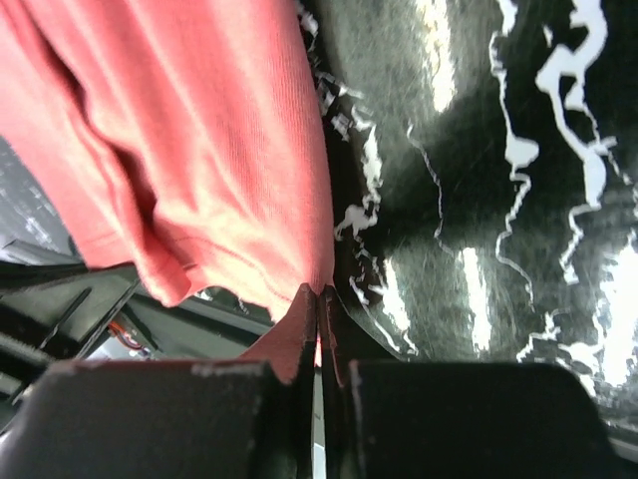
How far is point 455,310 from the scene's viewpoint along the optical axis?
13.5 centimetres

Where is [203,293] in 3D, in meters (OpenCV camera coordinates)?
(-0.078, 0.033, 0.256)

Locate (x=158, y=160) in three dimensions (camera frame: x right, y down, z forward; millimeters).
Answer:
(-61, -31, 143)

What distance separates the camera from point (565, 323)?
11.3 centimetres

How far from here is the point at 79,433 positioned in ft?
0.100

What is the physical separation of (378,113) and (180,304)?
26.7cm

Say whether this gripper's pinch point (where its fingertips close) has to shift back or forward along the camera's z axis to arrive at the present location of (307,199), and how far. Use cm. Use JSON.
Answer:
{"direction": "back", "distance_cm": 2.9}

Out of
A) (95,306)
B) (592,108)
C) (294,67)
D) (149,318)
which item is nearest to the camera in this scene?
(592,108)

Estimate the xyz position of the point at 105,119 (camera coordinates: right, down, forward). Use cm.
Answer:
(-8.4, -4.8, 14.8)

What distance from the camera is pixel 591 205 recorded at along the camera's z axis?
8.8 cm

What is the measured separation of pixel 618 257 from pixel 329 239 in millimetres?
80

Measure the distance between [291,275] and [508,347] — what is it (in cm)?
8.1

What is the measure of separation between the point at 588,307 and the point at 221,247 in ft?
0.446

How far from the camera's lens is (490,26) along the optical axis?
0.076m

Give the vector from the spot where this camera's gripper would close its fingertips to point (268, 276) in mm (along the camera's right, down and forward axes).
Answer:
(-21, -6, 12)

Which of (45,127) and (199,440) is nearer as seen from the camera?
(199,440)

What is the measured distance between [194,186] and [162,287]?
67mm

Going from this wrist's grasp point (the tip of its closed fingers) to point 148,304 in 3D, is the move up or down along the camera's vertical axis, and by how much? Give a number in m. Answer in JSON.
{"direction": "down", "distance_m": 0.037}

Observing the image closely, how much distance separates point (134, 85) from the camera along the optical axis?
12.8 centimetres

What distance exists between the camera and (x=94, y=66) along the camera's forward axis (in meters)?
0.136

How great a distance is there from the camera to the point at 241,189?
0.132 meters

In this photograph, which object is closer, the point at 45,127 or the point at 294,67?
the point at 294,67

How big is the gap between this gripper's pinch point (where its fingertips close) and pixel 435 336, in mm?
48

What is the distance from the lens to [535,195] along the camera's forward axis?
93 millimetres

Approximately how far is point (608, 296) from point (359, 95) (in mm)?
83

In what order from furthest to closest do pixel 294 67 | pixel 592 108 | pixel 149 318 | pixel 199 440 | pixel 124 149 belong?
pixel 149 318 → pixel 124 149 → pixel 294 67 → pixel 592 108 → pixel 199 440
